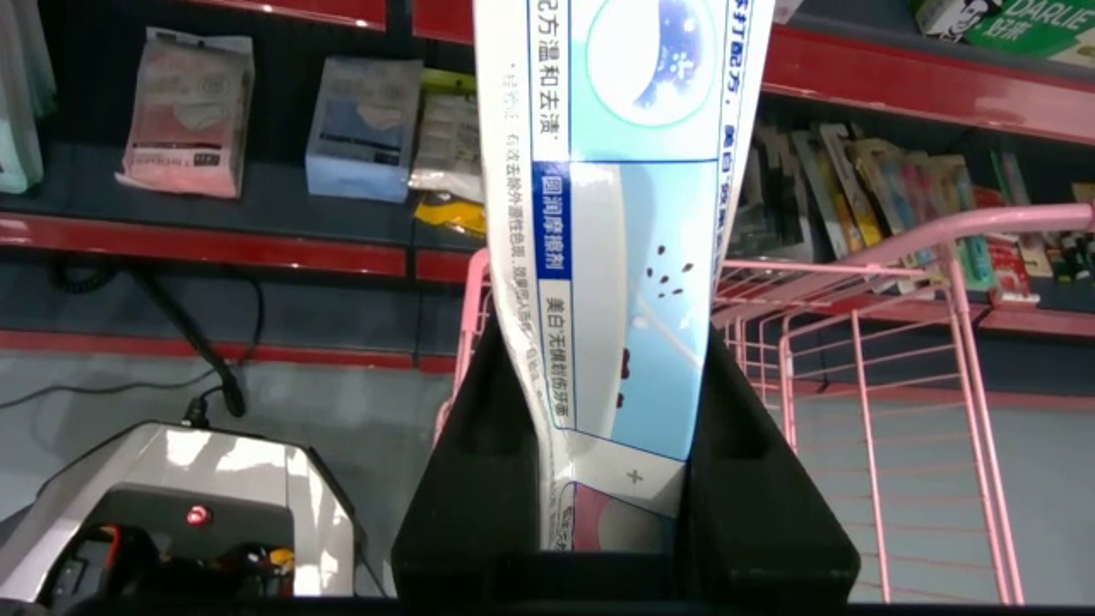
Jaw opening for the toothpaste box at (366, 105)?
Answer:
109 mm or so.
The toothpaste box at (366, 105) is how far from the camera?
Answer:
Looks like 652 mm.
